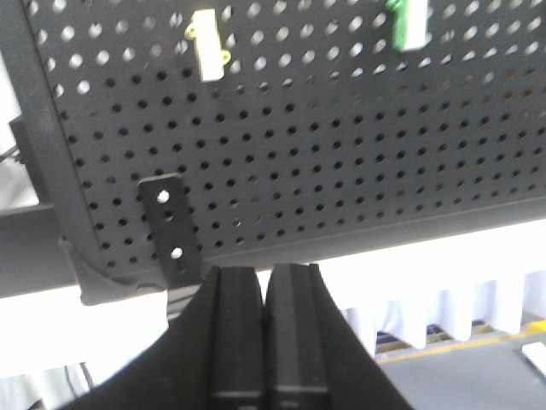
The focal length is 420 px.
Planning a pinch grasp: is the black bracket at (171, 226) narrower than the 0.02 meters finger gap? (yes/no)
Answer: no
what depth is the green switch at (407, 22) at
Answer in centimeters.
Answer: approximately 26.1 centimeters
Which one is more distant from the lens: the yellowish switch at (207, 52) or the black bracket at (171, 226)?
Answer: the black bracket
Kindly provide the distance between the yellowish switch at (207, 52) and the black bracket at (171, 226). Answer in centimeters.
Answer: approximately 12.5 centimeters
